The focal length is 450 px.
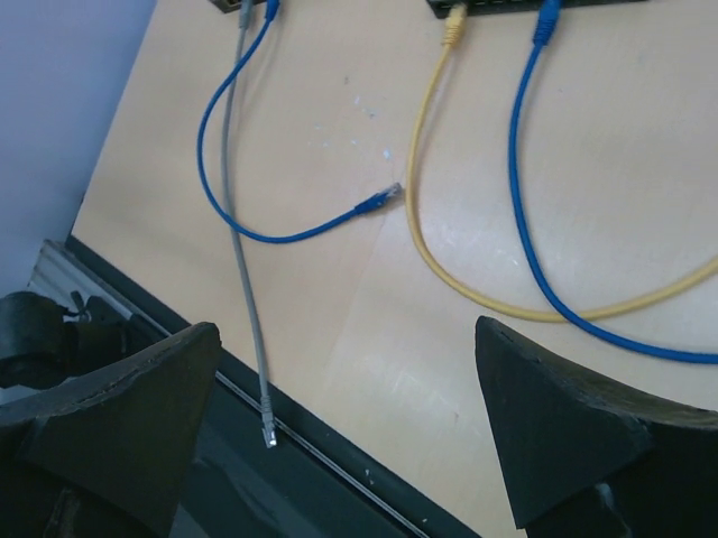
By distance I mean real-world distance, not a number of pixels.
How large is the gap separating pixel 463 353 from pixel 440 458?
0.077 metres

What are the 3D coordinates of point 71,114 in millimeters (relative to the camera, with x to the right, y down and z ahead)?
(-428, -232, 647)

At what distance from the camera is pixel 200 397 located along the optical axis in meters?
0.132

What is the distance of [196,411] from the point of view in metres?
0.130

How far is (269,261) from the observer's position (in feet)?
1.414

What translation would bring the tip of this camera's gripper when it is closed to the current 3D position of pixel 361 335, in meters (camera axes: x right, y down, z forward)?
(0.006, 0.033, 0.215)

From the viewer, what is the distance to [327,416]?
1.210 feet

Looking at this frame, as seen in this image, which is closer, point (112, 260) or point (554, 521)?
point (554, 521)

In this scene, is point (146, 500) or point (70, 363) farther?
point (70, 363)

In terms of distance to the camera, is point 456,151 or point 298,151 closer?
point 456,151

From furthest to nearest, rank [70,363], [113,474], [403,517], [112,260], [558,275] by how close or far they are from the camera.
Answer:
[112,260] → [70,363] → [403,517] → [558,275] → [113,474]

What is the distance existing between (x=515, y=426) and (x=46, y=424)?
0.099 meters

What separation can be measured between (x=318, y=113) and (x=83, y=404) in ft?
1.285

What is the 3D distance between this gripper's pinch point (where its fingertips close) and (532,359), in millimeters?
64

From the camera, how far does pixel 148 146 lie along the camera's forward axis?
0.577 meters

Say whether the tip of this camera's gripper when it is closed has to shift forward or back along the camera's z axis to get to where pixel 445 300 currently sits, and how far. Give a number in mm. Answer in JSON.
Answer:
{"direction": "forward", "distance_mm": 182}

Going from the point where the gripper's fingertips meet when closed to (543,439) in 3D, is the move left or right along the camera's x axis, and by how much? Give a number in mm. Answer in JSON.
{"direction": "right", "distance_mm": 44}

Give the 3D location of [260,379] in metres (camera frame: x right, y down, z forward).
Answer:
(-0.091, 0.097, 0.401)

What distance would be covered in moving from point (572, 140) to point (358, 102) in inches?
7.54

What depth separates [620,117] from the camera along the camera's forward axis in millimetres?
288

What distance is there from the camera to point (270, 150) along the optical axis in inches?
17.90

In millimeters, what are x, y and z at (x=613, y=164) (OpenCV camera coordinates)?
(164, -70, 287)

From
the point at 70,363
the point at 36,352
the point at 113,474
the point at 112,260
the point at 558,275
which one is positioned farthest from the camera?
the point at 112,260

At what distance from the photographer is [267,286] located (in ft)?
1.401

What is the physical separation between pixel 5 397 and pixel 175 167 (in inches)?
17.32

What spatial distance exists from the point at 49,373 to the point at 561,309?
468 millimetres

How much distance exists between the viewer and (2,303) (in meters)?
0.423
